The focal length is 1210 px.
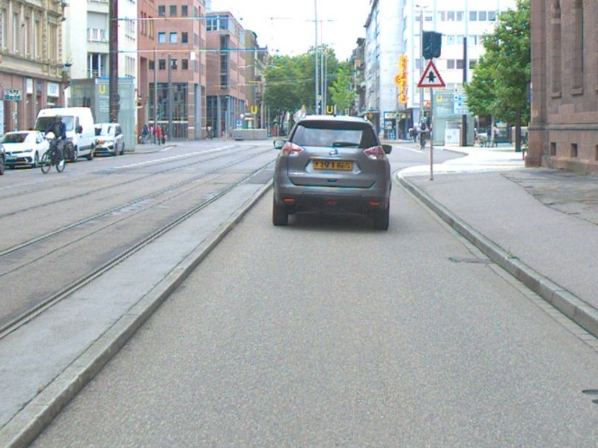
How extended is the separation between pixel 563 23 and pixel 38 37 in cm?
4077

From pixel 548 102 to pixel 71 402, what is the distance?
3351cm

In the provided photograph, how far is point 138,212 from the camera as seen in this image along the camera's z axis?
729 inches

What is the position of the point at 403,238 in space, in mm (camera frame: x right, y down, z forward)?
(1405, 194, 16203)

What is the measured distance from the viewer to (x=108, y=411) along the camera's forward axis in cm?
623

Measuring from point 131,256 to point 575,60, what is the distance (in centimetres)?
2408

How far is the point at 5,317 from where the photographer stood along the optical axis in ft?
29.4

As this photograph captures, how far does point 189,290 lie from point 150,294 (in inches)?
40.8

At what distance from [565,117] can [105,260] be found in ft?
82.2

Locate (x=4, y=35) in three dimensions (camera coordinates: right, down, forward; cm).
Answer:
(-1509, -926, 6228)

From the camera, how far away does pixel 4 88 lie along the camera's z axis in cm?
6076

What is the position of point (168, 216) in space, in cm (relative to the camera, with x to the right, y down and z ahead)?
(-193, -11, 1813)

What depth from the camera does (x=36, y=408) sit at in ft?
19.4

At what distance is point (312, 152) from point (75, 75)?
62742 millimetres

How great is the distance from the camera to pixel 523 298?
1077cm

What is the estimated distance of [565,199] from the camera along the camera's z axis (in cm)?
2149

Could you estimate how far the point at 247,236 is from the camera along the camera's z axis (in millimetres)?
15549

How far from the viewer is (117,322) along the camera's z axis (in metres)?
8.39
